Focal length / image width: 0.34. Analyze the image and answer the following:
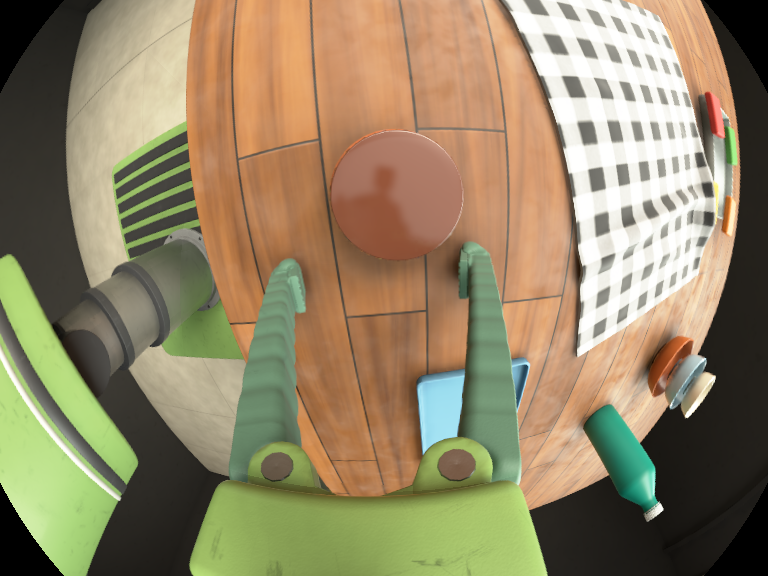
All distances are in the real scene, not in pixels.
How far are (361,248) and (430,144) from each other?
0.077 m

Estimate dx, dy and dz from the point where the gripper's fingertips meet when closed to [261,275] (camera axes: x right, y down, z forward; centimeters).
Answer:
(-11.6, 0.4, 0.2)

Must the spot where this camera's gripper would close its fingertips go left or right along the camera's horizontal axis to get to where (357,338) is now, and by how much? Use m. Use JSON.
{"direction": "left", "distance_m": 0.024}

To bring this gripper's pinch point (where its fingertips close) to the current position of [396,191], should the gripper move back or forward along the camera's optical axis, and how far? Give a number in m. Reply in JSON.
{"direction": "back", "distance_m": 0.087}

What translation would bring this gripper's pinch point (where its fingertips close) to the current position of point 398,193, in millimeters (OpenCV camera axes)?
(12, -39, -87)

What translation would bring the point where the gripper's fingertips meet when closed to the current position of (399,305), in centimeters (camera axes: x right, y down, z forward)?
(1.9, 3.3, 1.5)

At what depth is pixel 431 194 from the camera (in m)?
0.146

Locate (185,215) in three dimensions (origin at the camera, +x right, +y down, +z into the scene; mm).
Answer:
(-421, -154, 423)

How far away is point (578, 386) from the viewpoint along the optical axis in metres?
0.310

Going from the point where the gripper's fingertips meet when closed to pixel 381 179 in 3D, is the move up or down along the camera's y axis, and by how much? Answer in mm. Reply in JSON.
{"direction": "up", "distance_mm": 47}

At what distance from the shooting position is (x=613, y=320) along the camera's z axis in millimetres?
257

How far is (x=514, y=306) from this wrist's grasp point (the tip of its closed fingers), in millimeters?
147

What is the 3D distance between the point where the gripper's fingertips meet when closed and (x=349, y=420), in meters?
0.219

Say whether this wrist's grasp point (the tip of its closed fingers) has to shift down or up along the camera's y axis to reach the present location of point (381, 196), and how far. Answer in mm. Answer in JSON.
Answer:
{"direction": "up", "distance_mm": 38}

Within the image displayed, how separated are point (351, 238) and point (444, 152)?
0.077m

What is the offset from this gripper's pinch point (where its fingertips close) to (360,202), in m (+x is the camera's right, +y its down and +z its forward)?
(-0.010, -0.034, -0.085)

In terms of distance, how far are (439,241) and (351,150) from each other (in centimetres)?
7.7

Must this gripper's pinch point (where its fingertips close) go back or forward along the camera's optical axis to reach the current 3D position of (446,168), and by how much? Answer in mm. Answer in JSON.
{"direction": "back", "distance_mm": 94}

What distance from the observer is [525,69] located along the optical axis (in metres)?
0.153

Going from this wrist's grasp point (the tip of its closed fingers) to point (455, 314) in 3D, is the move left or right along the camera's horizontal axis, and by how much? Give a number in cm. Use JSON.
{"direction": "right", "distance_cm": 7.5}
